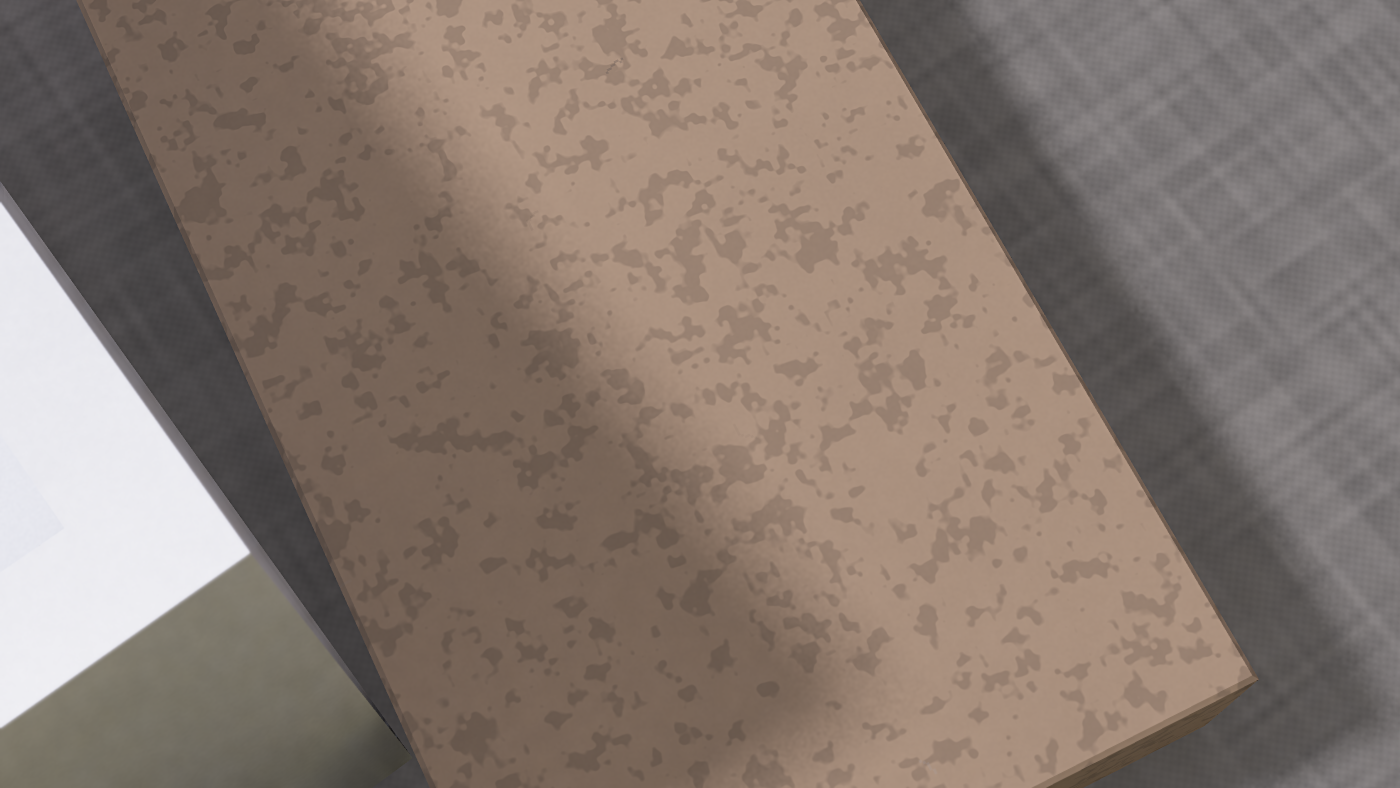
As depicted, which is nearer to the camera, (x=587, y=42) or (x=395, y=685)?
(x=395, y=685)

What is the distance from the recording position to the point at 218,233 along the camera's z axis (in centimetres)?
31.6

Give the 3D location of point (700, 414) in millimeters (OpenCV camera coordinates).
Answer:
(0, 3, 306)

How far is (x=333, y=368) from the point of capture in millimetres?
309

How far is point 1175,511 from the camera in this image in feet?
1.109

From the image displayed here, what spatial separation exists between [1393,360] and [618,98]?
132 mm

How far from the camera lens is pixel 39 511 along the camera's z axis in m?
0.337

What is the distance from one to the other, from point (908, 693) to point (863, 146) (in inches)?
3.25

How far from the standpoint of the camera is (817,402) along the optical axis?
306 millimetres

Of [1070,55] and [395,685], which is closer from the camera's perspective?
[395,685]

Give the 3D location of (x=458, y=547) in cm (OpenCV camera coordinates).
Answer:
(-3.4, 2.1, 30.0)

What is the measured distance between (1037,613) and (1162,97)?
0.357 ft

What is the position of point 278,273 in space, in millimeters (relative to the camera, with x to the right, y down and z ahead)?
(-62, -18, 314)

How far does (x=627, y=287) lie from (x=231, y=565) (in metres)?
0.111

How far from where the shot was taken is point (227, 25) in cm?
32.7

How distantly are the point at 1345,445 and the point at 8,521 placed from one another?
8.33 inches

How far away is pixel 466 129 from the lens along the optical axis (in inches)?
12.64

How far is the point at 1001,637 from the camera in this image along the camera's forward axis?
0.295 m

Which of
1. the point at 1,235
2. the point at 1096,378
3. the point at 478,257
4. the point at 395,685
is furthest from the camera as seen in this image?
the point at 1096,378

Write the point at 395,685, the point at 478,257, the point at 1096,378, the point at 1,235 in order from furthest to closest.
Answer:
1. the point at 1096,378
2. the point at 478,257
3. the point at 395,685
4. the point at 1,235

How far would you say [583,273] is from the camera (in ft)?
1.028

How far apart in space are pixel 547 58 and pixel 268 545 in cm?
8.8
